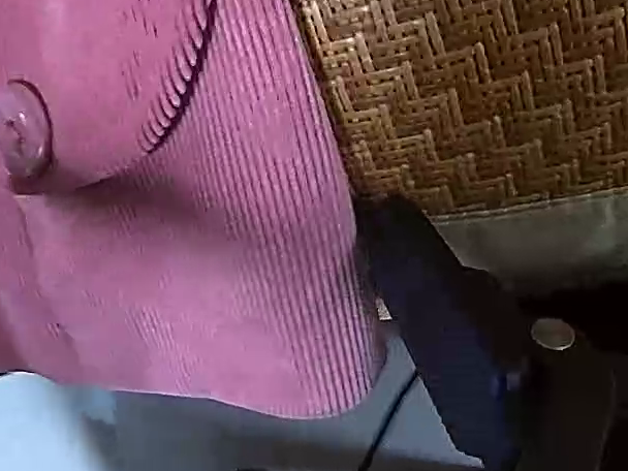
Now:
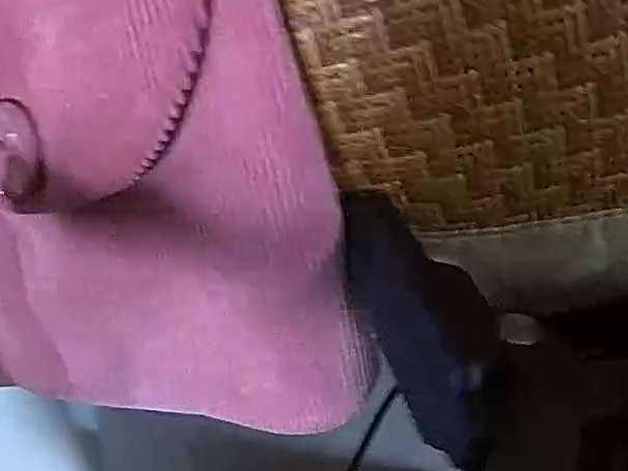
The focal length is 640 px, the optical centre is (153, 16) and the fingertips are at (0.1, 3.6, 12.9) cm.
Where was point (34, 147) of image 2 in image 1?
[43, 127]
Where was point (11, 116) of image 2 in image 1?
[20, 96]
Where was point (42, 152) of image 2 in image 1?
[51, 132]
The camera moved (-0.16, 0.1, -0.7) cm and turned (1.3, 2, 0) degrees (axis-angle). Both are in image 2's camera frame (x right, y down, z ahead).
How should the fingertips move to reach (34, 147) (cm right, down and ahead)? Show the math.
In image 1: (43, 127)
Lens distortion: small
With the camera's turn undone = (43, 127) rotated by (-1.3, -2, 0) degrees = (19, 143)
Shift in x = 19 − 34 = -15 px
Pixels from centre = 19 − 153 = -134 px
Depth = (focal length × move right − pixels from centre × move ahead) / shift = (640 × (-0.16) − (-134) × (-0.7)) / (-15) = (-102.4 − 93.8) / (-15) = -196.2 / (-15) = 13.1 cm
Right of the camera = (x − centre x) × depth / focal length = (34 − 153) × 13.1 / 640 = -2.4 cm
Down from the camera = (y − centre y) × depth / focal length = (147 − 16) × 13.1 / 640 = 2.7 cm
Offset = (right, down, depth) − fingertips = (-2.4, 2.7, 13.1) − (0.1, 3.6, 12.9) = (-2.5, -0.9, 0.2) cm
Would the fingertips close on that exact spot? maybe
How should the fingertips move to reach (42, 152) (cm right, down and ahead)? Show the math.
In image 1: (51, 132)
Lens distortion: small
With the camera's turn undone = (51, 132) rotated by (-1.3, -2, 0) degrees = (27, 148)
Shift in x = 27 − 42 = -15 px
Pixels from centre = 27 − 153 = -126 px
Depth = (focal length × move right − pixels from centre × move ahead) / shift = (640 × (-0.16) − (-126) × (-0.7)) / (-15) = (-102.4 − 88.2) / (-15) = -190.6 / (-15) = 12.7 cm
Right of the camera = (x − centre x) × depth / focal length = (42 − 153) × 12.7 / 640 = -2.2 cm
Down from the camera = (y − centre y) × depth / focal length = (152 − 16) × 12.7 / 640 = 2.7 cm
Offset = (right, down, depth) − fingertips = (-2.2, 2.7, 12.7) − (0.1, 3.6, 12.9) = (-2.3, -0.9, -0.2) cm
Would the fingertips close on that exact spot? maybe
